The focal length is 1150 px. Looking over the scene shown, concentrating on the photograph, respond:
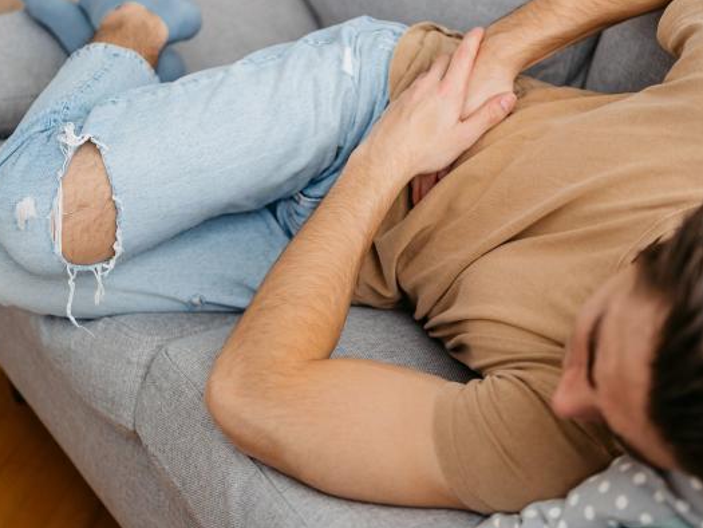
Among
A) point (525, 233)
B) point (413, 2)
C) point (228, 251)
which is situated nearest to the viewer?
point (525, 233)

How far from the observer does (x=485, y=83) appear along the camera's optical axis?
1377 millimetres

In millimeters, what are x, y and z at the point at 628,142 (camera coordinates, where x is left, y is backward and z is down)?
(-287, -1174, -125)

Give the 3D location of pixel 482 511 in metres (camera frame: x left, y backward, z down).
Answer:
(-0.12, -1.05, 0.23)

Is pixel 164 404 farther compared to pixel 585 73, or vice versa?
pixel 585 73

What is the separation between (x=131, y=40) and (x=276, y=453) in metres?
0.75

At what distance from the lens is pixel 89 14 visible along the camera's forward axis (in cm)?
178

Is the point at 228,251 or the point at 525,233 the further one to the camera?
the point at 228,251

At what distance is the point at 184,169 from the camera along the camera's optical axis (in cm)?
134

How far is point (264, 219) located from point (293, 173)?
12 cm

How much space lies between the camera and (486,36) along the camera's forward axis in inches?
56.3

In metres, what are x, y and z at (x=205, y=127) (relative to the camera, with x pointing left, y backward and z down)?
(0.17, -1.36, -0.16)

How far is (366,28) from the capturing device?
59.2 inches

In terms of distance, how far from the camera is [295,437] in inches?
42.0

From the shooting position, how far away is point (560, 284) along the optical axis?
1126mm

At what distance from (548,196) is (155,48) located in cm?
68

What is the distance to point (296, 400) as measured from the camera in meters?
1.07

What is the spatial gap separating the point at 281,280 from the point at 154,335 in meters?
0.24

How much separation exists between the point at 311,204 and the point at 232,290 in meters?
0.15

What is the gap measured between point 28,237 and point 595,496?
0.73 m

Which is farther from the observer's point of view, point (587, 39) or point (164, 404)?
point (587, 39)

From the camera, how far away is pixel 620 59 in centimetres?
148

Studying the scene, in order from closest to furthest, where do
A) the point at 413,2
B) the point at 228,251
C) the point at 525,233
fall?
the point at 525,233
the point at 228,251
the point at 413,2
